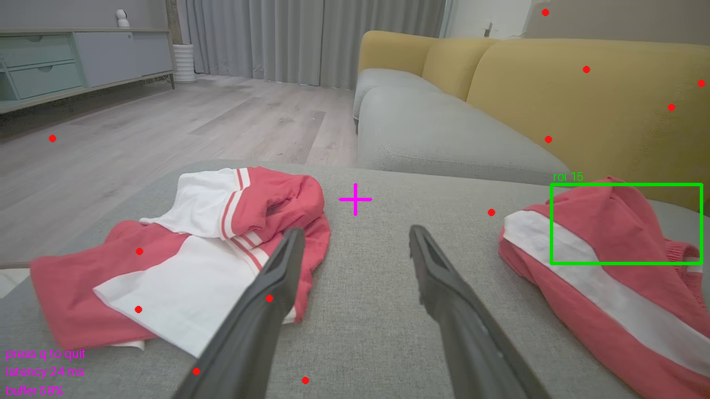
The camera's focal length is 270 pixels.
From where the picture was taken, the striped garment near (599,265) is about 8 inches away.
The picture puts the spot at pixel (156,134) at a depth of 60 inches.
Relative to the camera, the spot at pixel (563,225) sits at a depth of 9 inches.
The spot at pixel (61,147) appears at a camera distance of 50 inches.
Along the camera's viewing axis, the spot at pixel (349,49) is 132 inches out.
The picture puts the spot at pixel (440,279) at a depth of 3 inches.
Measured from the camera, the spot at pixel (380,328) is 8 inches away.
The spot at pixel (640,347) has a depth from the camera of 8 inches.
